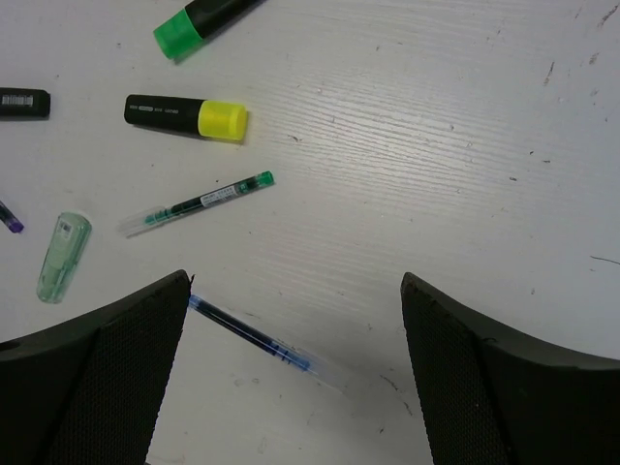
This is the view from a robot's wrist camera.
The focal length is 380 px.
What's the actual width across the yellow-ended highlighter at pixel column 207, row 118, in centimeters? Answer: Around 2.6 centimeters.
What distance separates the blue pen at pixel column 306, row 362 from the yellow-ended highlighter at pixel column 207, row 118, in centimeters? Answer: Around 19.6 centimeters.
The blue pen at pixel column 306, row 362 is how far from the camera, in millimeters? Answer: Around 282 millimeters.
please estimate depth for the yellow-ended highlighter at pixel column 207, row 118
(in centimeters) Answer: Around 28.2 centimeters.
